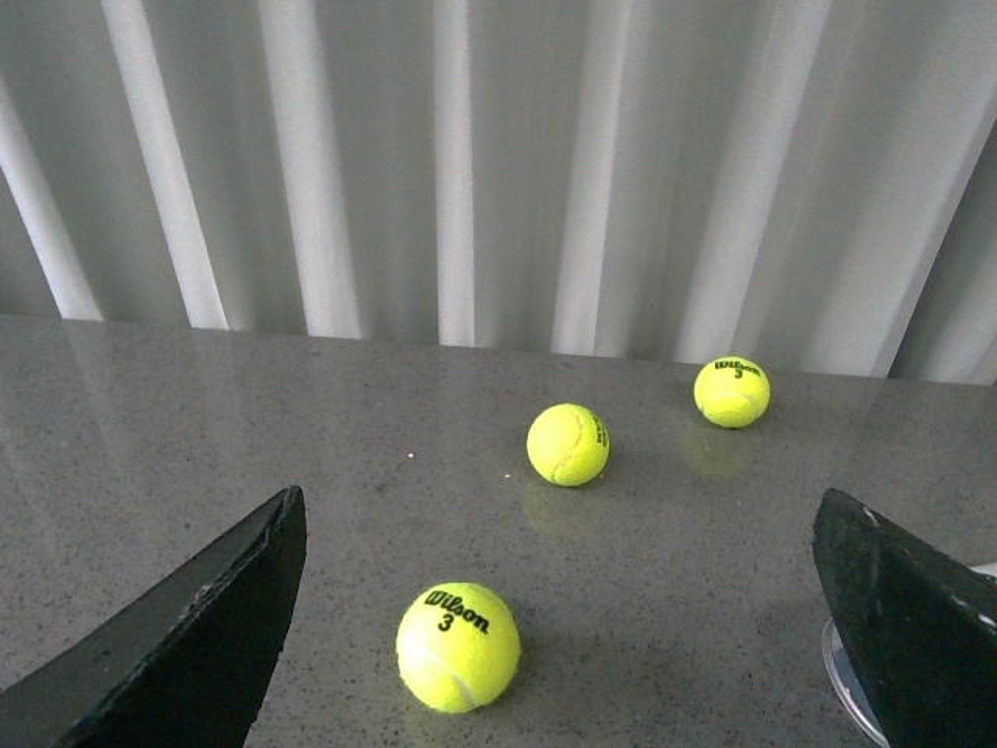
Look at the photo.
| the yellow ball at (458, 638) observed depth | 0.32m |
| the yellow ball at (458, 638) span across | 0.07m |
